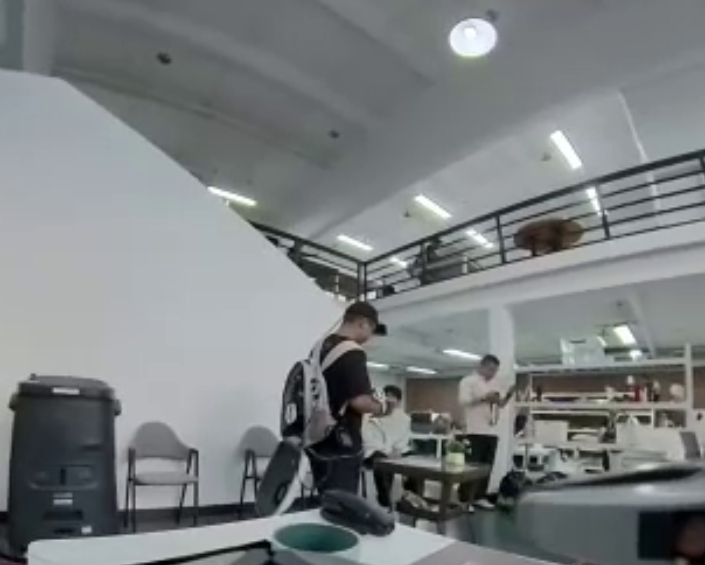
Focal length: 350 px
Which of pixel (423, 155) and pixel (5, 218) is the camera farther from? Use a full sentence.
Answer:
Given pixel (423, 155) and pixel (5, 218), the farther one from the lens is pixel (423, 155).
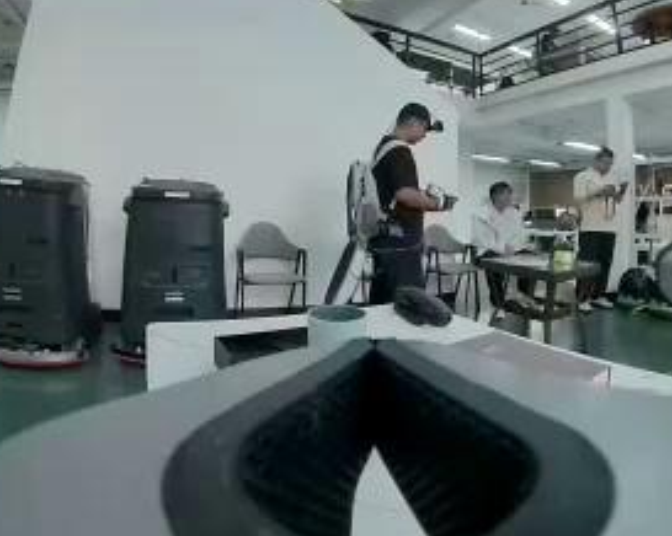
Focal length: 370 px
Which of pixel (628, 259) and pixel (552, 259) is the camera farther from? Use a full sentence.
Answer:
Given pixel (628, 259) and pixel (552, 259), the farther one from the lens is pixel (628, 259).
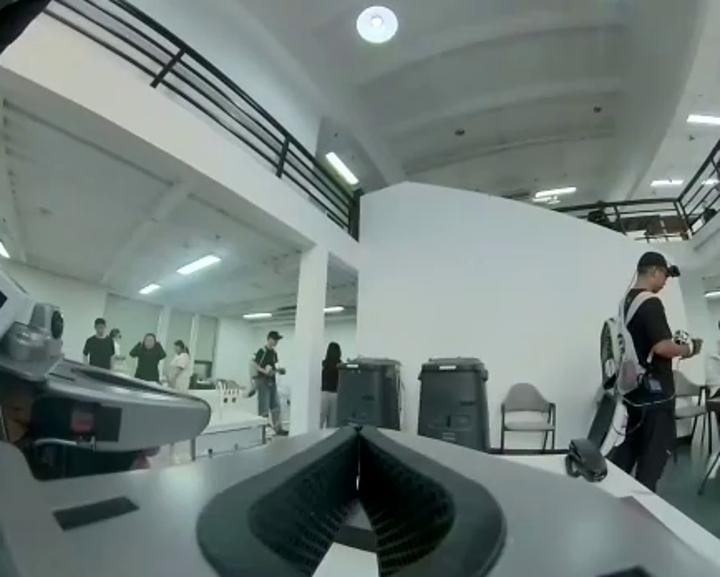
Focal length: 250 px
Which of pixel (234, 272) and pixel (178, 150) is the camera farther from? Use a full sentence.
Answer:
Given pixel (234, 272) and pixel (178, 150), the farther one from the lens is pixel (234, 272).
